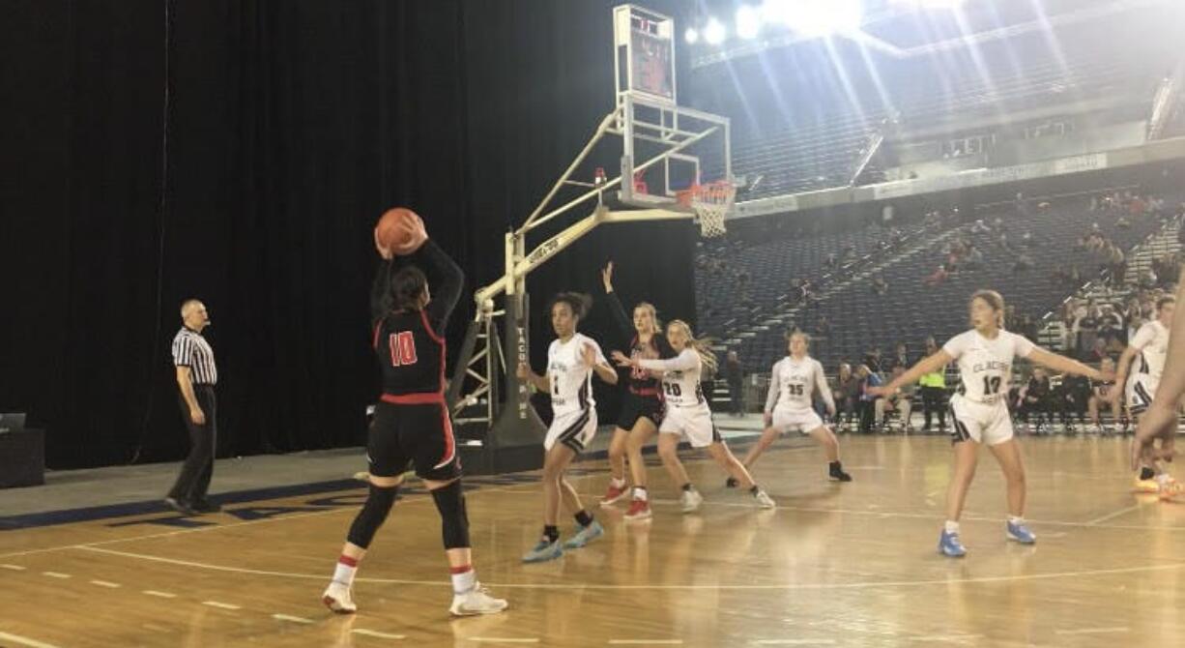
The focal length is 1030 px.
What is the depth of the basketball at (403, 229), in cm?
501.0
